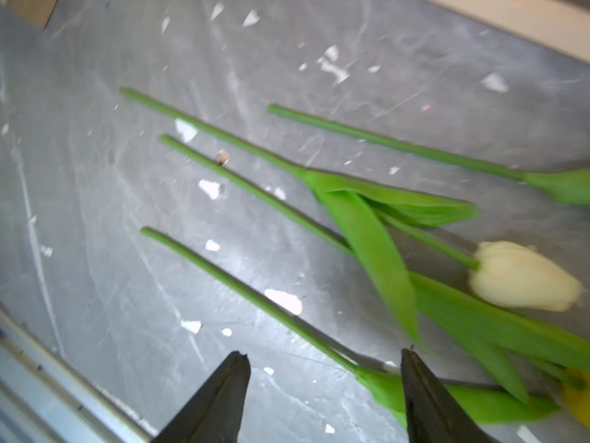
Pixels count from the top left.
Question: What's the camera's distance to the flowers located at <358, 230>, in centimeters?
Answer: 13.7 cm, roughly.

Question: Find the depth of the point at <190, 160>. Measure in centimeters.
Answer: It's 19.2 cm away.

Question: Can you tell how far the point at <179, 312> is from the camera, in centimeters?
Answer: 18.7 cm, roughly.

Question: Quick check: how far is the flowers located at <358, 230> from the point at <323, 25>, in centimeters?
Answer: Close to 13.5 cm.

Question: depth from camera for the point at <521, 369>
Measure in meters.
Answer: Somewhere near 0.128 m.

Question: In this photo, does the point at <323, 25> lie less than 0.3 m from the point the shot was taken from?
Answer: Yes.

